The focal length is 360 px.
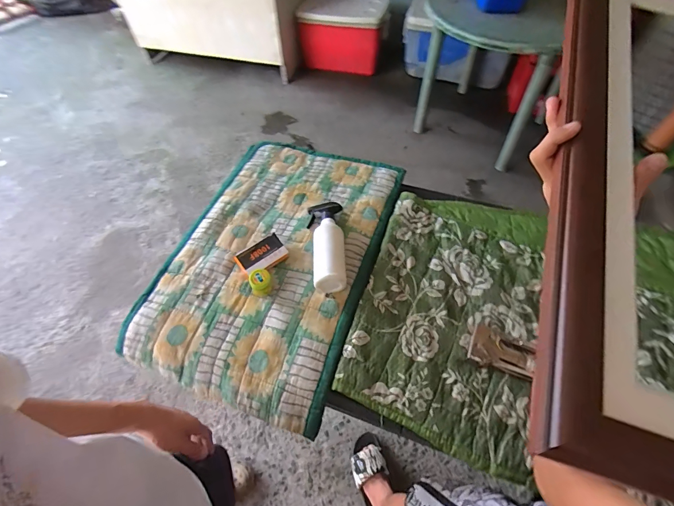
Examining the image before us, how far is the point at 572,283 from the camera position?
28.1cm

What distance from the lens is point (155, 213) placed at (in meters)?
1.889

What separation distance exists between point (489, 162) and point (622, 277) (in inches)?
77.03

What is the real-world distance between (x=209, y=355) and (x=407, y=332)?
1.312ft

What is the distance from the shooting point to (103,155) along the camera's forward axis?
2159 mm

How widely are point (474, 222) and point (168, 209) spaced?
164.5 centimetres

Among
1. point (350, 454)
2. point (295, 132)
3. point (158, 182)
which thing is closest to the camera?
point (350, 454)

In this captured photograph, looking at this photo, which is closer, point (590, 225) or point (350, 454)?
point (590, 225)

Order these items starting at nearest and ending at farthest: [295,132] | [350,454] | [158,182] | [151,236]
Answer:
[350,454]
[151,236]
[158,182]
[295,132]

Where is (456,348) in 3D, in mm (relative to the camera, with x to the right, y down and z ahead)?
(230, 185, 714)

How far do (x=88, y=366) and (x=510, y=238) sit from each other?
1634 mm

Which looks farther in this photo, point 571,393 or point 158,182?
point 158,182

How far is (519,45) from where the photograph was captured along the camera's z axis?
57.54 inches

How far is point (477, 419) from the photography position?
2.144 ft

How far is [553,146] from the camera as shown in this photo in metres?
0.341

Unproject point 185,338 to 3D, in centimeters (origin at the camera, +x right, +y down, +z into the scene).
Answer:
(-31.1, 17.6, 73.7)

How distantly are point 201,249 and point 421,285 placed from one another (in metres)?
0.517

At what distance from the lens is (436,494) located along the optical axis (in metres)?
0.705

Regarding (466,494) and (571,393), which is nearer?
(571,393)

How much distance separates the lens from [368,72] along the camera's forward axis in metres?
2.577

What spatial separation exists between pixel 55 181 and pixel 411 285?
2370 mm

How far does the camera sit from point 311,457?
4.169ft

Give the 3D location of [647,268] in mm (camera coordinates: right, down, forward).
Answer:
(680, 33, 815)
